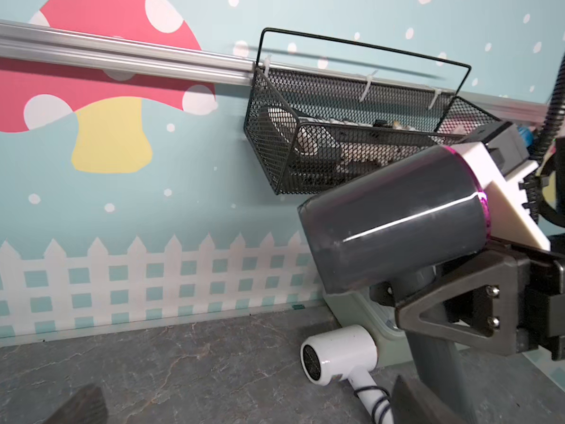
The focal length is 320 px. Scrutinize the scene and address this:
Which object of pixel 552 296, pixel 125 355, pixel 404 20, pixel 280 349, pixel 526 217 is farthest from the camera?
pixel 280 349

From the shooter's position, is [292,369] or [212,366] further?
[292,369]

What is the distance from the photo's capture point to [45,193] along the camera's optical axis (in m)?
0.407

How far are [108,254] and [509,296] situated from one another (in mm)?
504

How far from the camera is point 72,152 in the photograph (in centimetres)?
40.1

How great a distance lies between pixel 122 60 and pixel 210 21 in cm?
12.6

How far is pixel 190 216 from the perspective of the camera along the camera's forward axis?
51.9cm

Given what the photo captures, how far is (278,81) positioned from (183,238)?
0.919 ft

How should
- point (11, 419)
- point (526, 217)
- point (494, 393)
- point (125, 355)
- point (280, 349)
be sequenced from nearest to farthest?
point (526, 217)
point (11, 419)
point (125, 355)
point (280, 349)
point (494, 393)

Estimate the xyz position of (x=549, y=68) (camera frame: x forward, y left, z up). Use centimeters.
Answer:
(68.8, -50.8, 25.7)

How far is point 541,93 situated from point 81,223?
891 mm

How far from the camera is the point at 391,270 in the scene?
0.224m

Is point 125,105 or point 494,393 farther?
point 494,393

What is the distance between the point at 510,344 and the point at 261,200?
39.6 centimetres

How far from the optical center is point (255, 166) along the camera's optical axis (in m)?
0.529

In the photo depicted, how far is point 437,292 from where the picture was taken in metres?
0.237

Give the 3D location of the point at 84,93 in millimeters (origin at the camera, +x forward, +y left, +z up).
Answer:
(379, 252, 140)

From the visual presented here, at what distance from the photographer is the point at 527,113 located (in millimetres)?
686

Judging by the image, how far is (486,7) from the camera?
571 millimetres

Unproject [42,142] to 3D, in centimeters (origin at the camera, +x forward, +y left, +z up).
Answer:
(38.0, 31.2, 8.4)

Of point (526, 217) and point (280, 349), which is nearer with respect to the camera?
point (526, 217)

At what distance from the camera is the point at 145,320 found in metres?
0.570

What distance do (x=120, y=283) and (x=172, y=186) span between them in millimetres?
191
